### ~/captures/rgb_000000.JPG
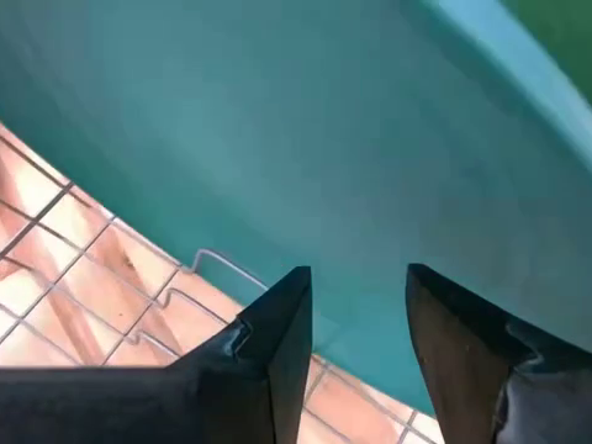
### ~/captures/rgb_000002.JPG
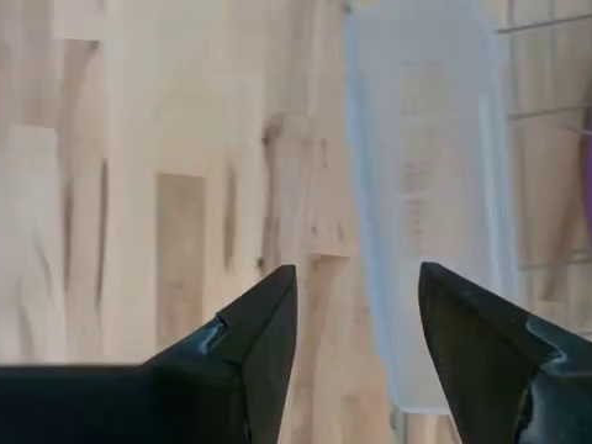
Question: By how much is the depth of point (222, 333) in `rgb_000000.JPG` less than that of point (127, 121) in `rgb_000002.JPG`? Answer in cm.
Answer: 27.8

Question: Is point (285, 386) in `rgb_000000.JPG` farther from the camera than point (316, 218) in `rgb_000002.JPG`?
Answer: No

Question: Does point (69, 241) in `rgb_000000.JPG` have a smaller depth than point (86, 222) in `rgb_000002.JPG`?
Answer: Yes

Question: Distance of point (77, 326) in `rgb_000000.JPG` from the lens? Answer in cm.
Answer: 28.9

